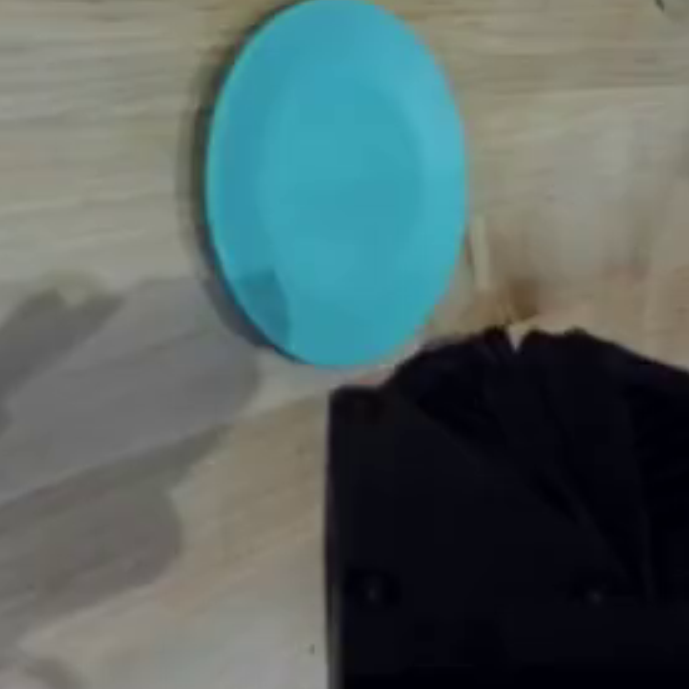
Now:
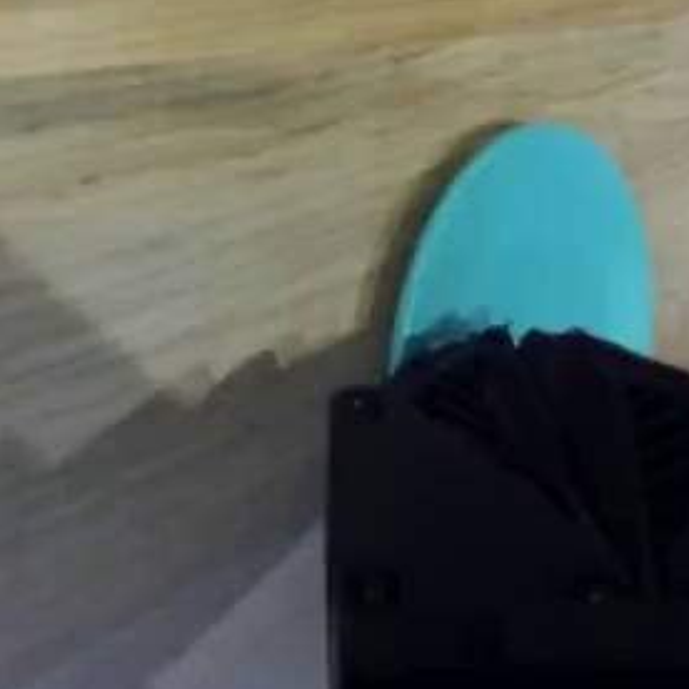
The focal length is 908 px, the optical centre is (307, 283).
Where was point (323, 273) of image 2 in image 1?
[153, 102]
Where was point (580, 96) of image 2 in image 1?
[400, 15]
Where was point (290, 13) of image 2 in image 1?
out of view
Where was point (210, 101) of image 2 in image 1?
out of view
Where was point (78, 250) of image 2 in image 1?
out of view
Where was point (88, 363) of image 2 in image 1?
out of view
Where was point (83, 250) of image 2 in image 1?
out of view
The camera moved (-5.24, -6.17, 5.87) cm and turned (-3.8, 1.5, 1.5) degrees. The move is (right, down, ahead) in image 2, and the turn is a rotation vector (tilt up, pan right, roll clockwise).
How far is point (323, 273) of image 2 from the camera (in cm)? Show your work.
Match in image 1: (153, 102)
Lens distortion: small
With the camera's turn undone = (153, 102) rotated by (3.8, -1.5, -1.5) degrees = (120, 42)
Disparity in y = 42 - 273 = -231 px
Pixels from centre = 42 - 283 = -241 px
Depth = (focal length * move down - pixels from centre * move ahead) / disparity = (908 * (-6.17) - (-241) * 5.87) / (-231) = (-5602.36 - (-1414.67)) / (-231) = -4187.69 / (-231) = 18.1 cm
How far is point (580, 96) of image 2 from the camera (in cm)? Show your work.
Match in image 1: (400, 15)
Lens distortion: small
With the camera's turn undone = (400, 15) rotated by (3.8, -1.5, -1.5) degrees = (370, -53)
Disparity in x = 370 - 580 = -210 px
Pixels from centre = 370 - 307 = 63 px
Depth = (focal length * move right - pixels from centre * move ahead) / disparity = (908 * (-5.24) - 63 * 5.87) / (-210) = (-4757.92 - 369.81) / (-210) = -5127.73 / (-210) = 24.4 cm
